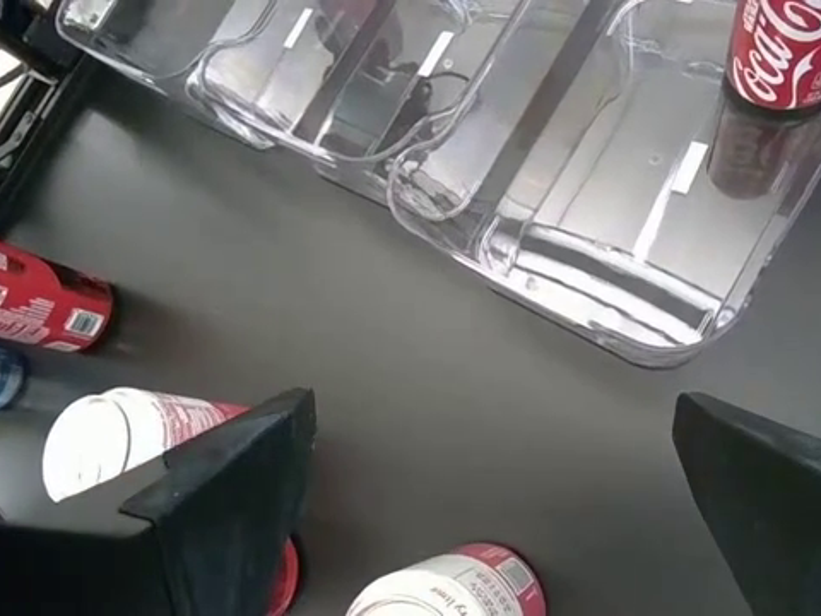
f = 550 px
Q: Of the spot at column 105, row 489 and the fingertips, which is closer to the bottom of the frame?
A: The spot at column 105, row 489.
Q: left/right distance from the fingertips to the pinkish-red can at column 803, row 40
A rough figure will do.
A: Right: 158 mm.
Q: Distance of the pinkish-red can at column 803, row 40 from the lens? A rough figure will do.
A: Around 256 mm.
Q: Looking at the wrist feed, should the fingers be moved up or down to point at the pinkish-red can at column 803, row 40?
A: Up.
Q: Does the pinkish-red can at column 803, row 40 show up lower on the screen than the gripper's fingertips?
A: No.
